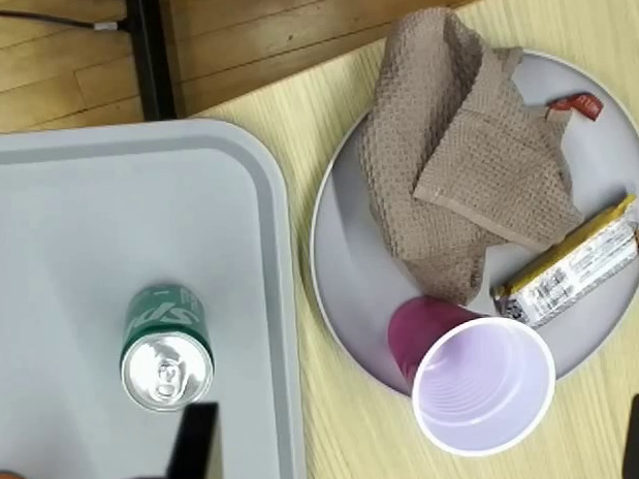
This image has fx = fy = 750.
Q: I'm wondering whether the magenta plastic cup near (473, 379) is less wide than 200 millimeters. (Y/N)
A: Y
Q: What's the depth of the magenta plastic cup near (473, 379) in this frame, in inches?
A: It's 21.2 inches away.
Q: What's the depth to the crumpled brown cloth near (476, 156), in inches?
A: The camera is 18.6 inches from the crumpled brown cloth near (476, 156).
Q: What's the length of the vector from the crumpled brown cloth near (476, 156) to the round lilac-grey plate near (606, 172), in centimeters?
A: approx 14.5 centimeters
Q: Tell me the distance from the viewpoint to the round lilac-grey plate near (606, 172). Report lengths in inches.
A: Maybe 21.9 inches.
